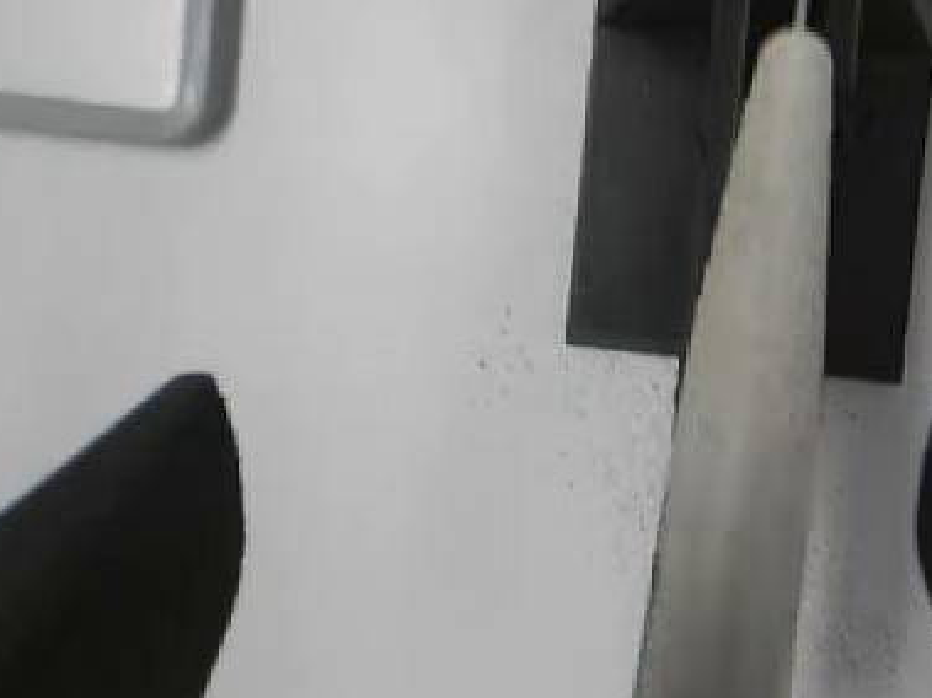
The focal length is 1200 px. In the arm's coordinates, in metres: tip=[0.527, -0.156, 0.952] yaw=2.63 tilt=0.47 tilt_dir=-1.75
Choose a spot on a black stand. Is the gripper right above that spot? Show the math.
Black stand: at (667, 35)
Spot straight below the gripper: (684, 326)
Offset right in the picture ~ -0.004 m
Offset up in the picture ~ 0.069 m
Picture right, in the arm's axes = (cos(yaw), sin(yaw)) = (cos(2.63), sin(2.63)) = (-0.872, 0.490)
Picture up, in the arm's axes = (-sin(yaw), cos(yaw)) = (-0.490, -0.872)
Move = offset right * picture right + offset up * picture up = -0.004 * (-0.872, 0.490) + 0.069 * (-0.490, -0.872) = (-0.030, -0.062) m
New position = tip + move = (0.527, -0.156) + (-0.030, -0.062) = (0.497, -0.218) m
Distance to move = sqrt((-0.030)**2 + (-0.062)**2) = 0.069 m
Lined up (within 0.02 m)? 0.069 >= 0.02, so no
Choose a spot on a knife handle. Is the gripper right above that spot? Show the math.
Knife handle: at (753, 406)
Spot straight below the gripper: (684, 326)
Offset right in the picture ~ 0.017 m
Offset up in the picture ~ 0.003 m
Picture right, in the arm's axes = (cos(yaw), sin(yaw)) = (cos(2.63), sin(2.63)) = (-0.872, 0.490)
Picture up, in the arm's axes = (-sin(yaw), cos(yaw)) = (-0.490, -0.872)
Move = offset right * picture right + offset up * picture up = 0.017 * (-0.872, 0.490) + 0.003 * (-0.490, -0.872) = (-0.016, 0.006) m
New position = tip + move = (0.527, -0.156) + (-0.016, 0.006) = (0.511, -0.150) m
Distance to move = sqrt((-0.016)**2 + 0.006**2) = 0.017 m
Lined up (within 0.02 m)? 0.017 < 0.02, so yes
